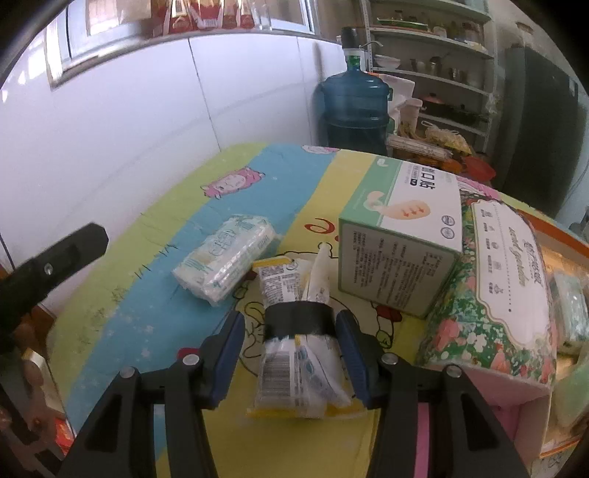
Q: What distance is there between point (142, 385) and the box seen at (401, 239)?
[A] 257 millimeters
[B] 128 millimeters
A: B
Q: Which has the larger distance to the camera, the box seen at (401, 239) or point (130, 154)?
[A] point (130, 154)
[B] the box seen at (401, 239)
A: A
Q: How far are point (143, 181) and point (395, 189) from each other?
[A] 160 millimeters
[B] 535 millimeters
[C] 358 millimeters
[D] 240 millimeters
A: C
